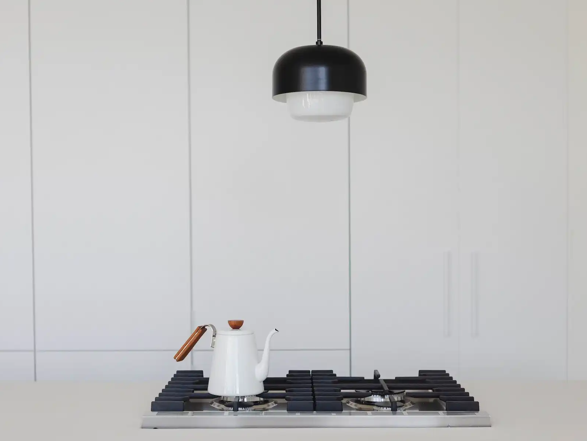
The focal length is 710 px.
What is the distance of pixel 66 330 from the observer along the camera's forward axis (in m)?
2.77

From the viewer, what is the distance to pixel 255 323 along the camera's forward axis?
2748 mm

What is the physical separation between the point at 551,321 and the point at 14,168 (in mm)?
2174

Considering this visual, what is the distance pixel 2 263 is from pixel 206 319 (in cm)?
82

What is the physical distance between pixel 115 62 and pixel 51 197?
1.89ft

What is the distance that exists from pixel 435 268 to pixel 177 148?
43.5 inches

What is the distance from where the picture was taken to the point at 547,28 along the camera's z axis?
275 centimetres

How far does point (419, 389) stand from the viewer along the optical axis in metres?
1.75

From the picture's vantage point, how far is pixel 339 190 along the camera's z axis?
9.04 feet

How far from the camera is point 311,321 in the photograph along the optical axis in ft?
9.01

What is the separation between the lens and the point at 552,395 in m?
1.79

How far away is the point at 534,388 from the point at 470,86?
1304 millimetres

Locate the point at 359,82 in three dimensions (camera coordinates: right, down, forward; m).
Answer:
(0.15, -0.32, 1.65)

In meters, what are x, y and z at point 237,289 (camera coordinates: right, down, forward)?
(-0.22, 0.27, 2.75)

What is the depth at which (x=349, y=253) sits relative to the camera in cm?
275

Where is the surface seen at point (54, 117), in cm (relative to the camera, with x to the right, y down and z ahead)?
(-92, -40, 277)

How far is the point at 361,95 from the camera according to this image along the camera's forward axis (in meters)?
1.68

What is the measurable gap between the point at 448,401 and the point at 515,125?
1511 mm
